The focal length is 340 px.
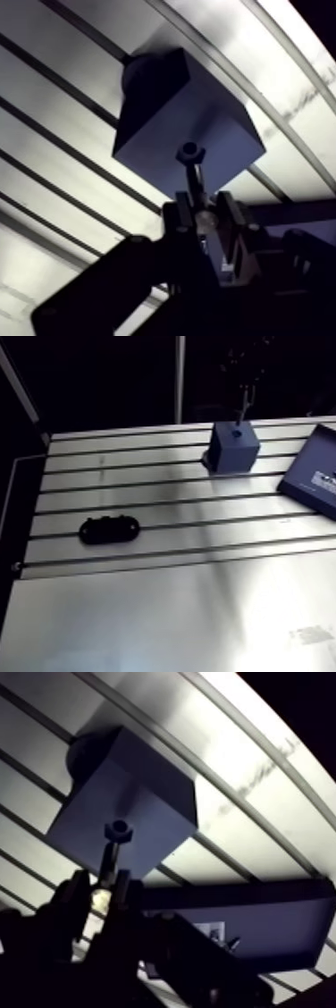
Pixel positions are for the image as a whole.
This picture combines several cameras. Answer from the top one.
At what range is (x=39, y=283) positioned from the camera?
410 mm

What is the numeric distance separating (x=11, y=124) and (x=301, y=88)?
25.9 cm

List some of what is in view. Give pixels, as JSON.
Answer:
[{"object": "bolt", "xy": [191, 161]}]

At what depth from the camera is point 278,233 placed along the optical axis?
0.35 m

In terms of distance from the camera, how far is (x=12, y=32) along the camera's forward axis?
0.24 m

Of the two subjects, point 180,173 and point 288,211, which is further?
point 288,211

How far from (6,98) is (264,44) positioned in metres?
0.22

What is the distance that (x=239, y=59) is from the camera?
0.849 ft

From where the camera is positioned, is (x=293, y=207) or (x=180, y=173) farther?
(x=293, y=207)

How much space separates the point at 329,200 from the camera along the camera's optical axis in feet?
1.14

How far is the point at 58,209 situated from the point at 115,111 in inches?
5.24

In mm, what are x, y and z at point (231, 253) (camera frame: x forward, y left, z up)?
(149, -29, -38)

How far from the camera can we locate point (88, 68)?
26.0 centimetres

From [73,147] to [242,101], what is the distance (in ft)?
0.51

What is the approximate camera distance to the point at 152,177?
236 mm

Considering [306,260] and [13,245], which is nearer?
[306,260]

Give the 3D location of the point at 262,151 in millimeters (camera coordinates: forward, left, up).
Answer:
(227, -64, 11)

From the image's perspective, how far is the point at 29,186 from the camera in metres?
0.33
